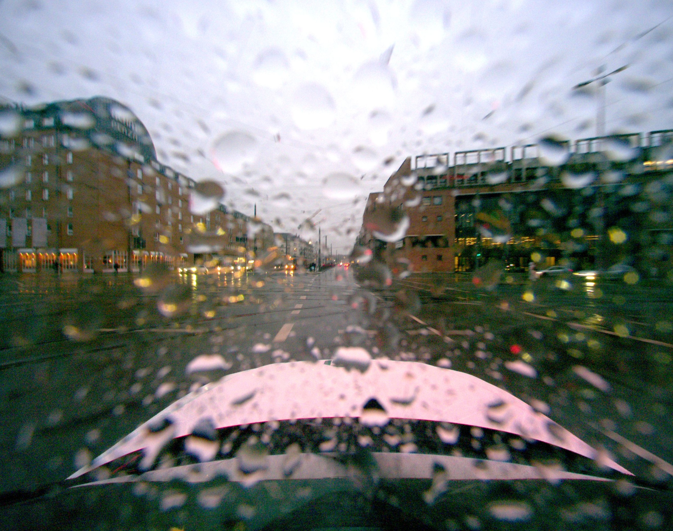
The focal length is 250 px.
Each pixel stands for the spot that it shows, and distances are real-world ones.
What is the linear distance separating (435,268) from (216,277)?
3528cm

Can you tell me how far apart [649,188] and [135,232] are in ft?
262

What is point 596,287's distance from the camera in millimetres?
17150

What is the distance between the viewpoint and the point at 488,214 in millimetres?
39185

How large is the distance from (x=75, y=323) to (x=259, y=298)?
19.5ft

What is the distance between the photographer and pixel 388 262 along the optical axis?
59661 millimetres

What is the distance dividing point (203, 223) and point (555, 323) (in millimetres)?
74247

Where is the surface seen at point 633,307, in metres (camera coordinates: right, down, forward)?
(9.99, 1.48, 8.61)

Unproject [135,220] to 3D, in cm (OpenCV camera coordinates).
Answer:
(-3611, -753, 4416)

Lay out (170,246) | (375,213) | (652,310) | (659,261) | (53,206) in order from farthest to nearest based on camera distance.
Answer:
1. (375,213)
2. (170,246)
3. (53,206)
4. (659,261)
5. (652,310)

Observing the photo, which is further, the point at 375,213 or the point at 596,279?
the point at 375,213

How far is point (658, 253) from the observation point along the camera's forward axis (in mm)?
34981

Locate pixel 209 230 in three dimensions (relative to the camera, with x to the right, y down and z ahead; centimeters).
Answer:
(-3651, -903, 6966)

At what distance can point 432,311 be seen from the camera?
8112 mm

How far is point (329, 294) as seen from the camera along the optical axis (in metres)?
12.7

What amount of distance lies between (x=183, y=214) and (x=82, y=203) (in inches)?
797

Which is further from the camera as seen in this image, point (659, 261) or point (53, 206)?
point (53, 206)

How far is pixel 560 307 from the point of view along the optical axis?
348 inches

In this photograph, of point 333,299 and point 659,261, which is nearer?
point 333,299

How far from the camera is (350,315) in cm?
767

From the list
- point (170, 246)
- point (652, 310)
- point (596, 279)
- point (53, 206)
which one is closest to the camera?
point (652, 310)

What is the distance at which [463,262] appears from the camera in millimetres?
41623

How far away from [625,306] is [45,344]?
16.3 m
